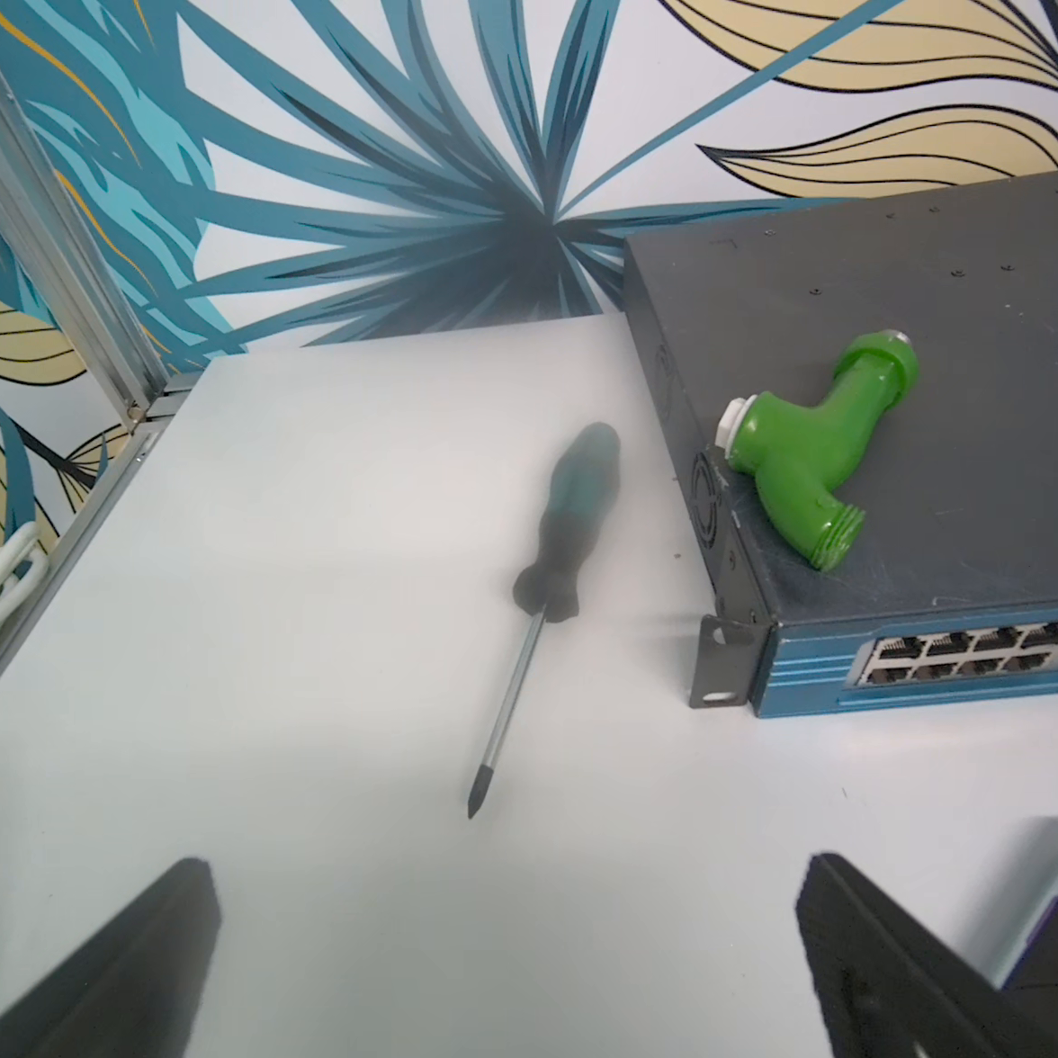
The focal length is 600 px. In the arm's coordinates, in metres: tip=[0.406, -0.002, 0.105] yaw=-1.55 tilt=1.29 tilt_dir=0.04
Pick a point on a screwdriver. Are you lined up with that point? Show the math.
Screwdriver: at (587, 470)
Spot straight below the gripper: (538, 1015)
Error right in the image ≈ 0.031 m
Error up in the image ≈ 0.169 m
Image right, in the arm's axes = (cos(yaw), sin(yaw)) = (cos(-1.55), sin(-1.55)) = (0.021, -1.000)
Image up, in the arm's axes = (-sin(yaw), cos(yaw)) = (1.000, 0.021)
Move = error right × image right + error up × image up = 0.031 × (0.021, -1.000) + 0.169 × (1.000, 0.021) = (0.170, -0.027) m
Goal = tip + move = (0.406, -0.002) + (0.170, -0.027) = (0.576, -0.029) m
Length of the move = √(0.170² + (-0.027)²) = 0.172 m
Lined up (within 0.02 m)? 0.172 ≥ 0.02, so no
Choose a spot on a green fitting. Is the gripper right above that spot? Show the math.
Green fitting: at (785, 443)
Spot straight below the gripper: (538, 1015)
Error right in the image ≈ 0.091 m
Error up in the image ≈ 0.126 m
Image right, in the arm's axes = (cos(yaw), sin(yaw)) = (cos(-1.55), sin(-1.55)) = (0.021, -1.000)
Image up, in the arm's axes = (-sin(yaw), cos(yaw)) = (1.000, 0.021)
Move = error right × image right + error up × image up = 0.091 × (0.021, -1.000) + 0.126 × (1.000, 0.021) = (0.128, -0.088) m
Goal = tip + move = (0.406, -0.002) + (0.128, -0.088) = (0.534, -0.090) m
Length of the move = √(0.128² + (-0.088)²) = 0.155 m
Lined up (within 0.02 m)? 0.155 ≥ 0.02, so no
